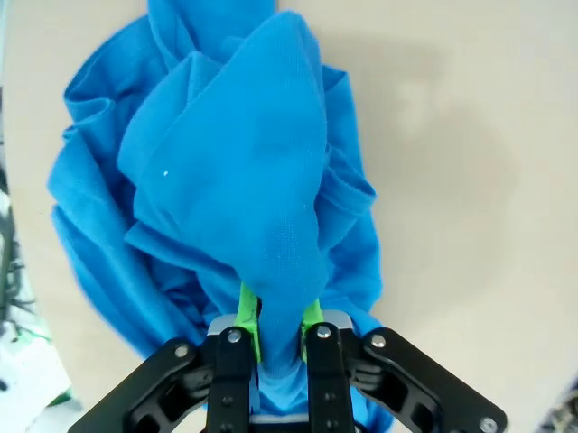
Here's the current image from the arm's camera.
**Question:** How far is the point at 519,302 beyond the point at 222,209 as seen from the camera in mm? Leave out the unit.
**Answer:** 80

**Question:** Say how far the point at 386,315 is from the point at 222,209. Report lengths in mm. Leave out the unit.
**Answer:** 150

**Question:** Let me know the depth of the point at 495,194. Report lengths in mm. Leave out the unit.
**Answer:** 176

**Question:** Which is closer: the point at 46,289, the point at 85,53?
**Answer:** point at 85,53

